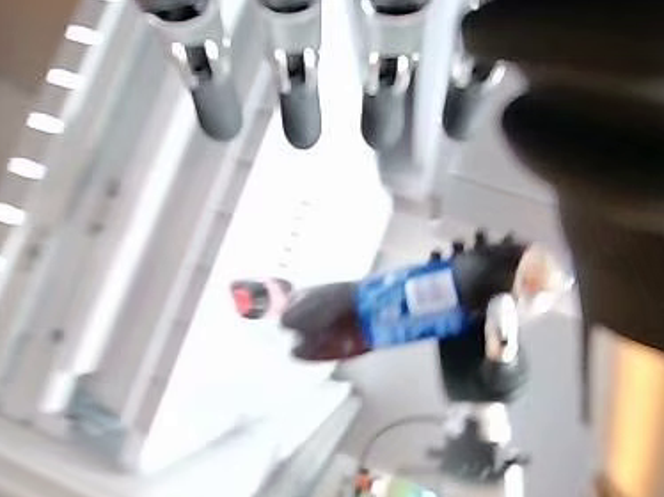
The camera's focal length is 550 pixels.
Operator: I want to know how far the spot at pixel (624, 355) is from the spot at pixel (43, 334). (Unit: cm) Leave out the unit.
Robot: 27.5
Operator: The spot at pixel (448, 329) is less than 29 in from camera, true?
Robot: yep
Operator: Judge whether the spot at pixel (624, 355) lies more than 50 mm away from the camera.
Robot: yep
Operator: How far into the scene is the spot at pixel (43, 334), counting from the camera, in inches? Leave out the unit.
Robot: 11.1
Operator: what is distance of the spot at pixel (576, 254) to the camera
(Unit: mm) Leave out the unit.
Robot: 77
